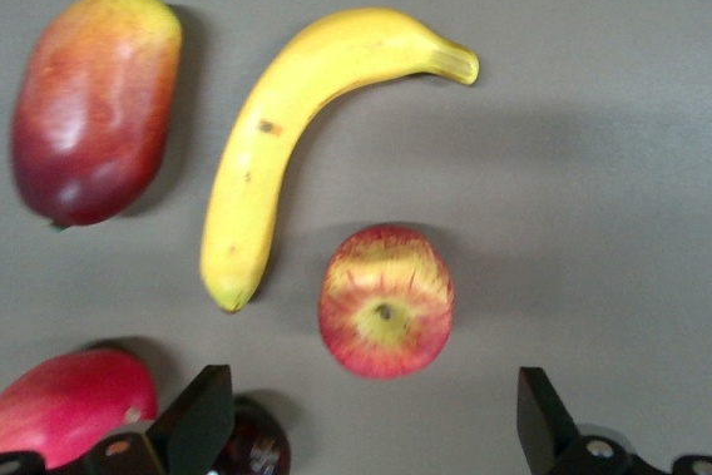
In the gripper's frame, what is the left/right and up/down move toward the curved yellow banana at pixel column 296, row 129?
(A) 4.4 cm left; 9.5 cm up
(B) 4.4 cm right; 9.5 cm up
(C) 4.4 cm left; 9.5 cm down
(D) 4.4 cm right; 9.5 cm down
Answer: (A)
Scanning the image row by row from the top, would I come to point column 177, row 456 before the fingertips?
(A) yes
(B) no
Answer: (B)
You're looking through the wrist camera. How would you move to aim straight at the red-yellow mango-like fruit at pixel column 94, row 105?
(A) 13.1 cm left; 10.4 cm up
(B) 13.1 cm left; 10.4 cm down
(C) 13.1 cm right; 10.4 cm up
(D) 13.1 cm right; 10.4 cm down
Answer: (A)
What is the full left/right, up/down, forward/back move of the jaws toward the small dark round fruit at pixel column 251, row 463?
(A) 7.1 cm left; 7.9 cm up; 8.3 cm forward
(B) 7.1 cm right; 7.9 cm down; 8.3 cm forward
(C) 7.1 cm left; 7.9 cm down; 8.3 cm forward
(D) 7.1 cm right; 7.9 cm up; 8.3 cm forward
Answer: (C)
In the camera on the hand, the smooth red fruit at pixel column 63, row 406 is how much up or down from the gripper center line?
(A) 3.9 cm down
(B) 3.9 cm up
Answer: (A)
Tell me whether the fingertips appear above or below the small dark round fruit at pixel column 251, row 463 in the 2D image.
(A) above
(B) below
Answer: (A)
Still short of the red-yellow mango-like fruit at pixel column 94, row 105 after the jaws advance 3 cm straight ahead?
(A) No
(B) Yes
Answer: (B)
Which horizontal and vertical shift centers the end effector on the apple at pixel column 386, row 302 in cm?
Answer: 0.2 cm right; 1.3 cm up
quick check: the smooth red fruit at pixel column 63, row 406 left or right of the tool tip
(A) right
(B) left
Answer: (B)
